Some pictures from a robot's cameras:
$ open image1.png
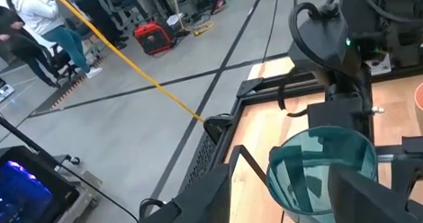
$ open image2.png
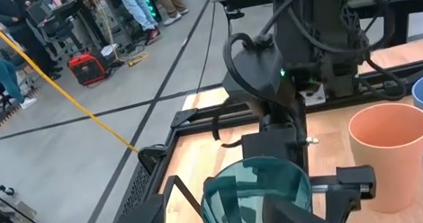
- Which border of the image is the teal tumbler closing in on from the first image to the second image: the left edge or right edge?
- left edge
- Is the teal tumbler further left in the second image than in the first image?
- yes
